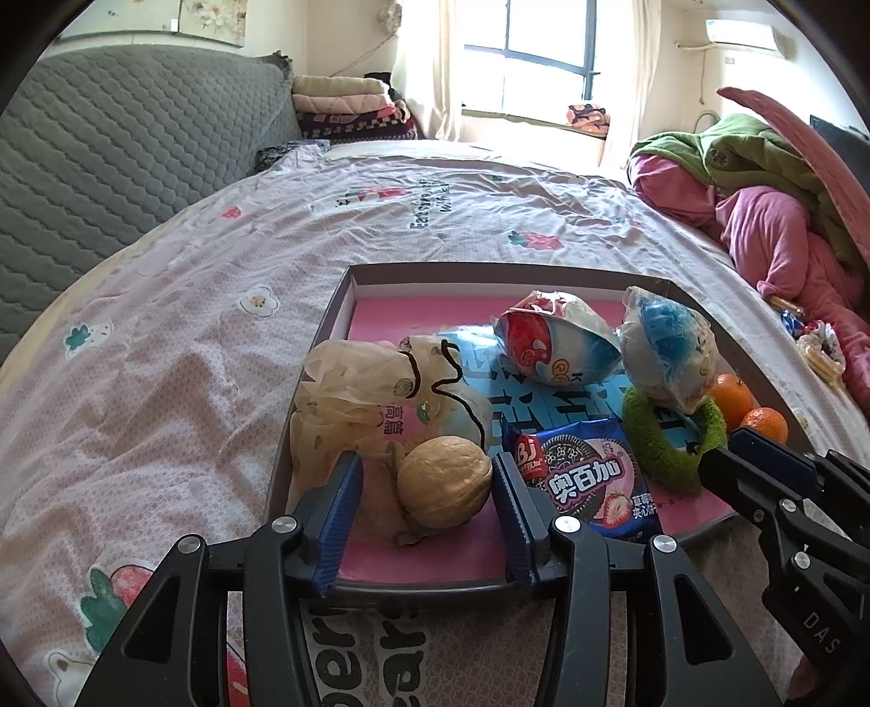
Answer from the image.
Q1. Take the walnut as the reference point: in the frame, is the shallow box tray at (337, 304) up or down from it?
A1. up

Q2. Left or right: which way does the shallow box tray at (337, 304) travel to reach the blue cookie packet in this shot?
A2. right

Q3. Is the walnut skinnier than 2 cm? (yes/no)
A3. No

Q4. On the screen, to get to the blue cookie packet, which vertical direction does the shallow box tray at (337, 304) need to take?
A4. down

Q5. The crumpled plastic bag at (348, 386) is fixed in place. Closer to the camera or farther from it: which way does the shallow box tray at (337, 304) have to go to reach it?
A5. closer

